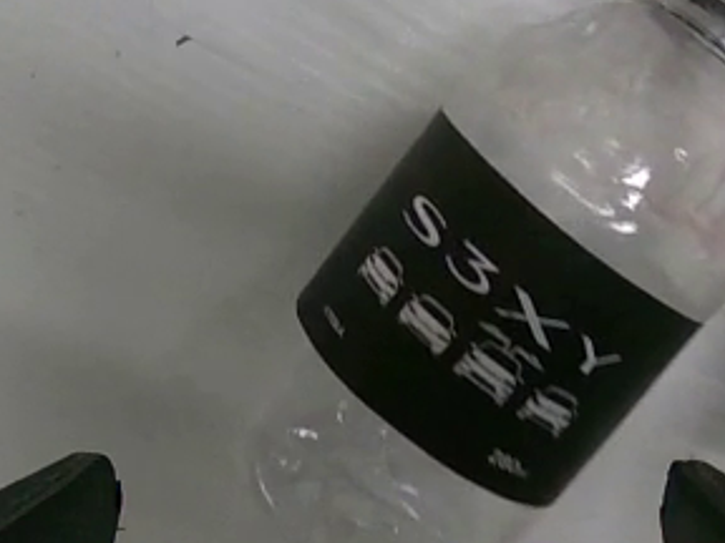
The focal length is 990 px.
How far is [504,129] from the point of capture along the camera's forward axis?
154 mm

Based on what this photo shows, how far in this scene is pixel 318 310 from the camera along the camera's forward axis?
167mm

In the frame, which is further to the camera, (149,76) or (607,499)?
(607,499)

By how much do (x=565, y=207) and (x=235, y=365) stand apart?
96mm

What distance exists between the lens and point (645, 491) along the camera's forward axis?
22.6cm

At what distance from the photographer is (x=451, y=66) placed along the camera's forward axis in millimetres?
196

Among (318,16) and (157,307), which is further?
(157,307)

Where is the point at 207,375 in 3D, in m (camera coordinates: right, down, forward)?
(-0.034, 0.023, 0.219)

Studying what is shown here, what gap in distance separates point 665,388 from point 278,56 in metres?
0.11

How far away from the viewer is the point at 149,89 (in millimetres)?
199

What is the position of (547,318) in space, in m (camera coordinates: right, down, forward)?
(0.028, 0.007, 0.149)

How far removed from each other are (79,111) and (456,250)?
90 mm

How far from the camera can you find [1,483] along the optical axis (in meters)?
0.23

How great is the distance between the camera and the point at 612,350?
15.3cm

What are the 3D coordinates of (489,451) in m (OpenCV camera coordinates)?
(0.021, 0.029, 0.156)

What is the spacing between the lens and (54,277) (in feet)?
0.70

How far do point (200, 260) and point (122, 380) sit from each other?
0.111 feet

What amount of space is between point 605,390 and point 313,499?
0.187 ft

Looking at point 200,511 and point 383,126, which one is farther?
point 200,511

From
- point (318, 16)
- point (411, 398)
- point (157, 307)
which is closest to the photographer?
point (411, 398)

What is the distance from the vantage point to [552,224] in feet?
0.48

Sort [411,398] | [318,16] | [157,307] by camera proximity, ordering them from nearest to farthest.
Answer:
[411,398]
[318,16]
[157,307]

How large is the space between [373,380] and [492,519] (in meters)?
0.04
